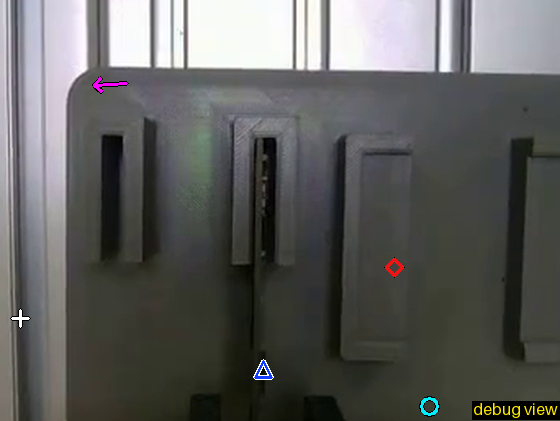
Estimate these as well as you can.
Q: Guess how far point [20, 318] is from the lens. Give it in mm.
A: 177
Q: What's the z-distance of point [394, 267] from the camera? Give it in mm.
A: 170
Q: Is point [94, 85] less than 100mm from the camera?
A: No
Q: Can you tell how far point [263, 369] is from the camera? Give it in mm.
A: 175
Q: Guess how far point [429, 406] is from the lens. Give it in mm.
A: 180
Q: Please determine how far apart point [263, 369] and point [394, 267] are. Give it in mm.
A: 44
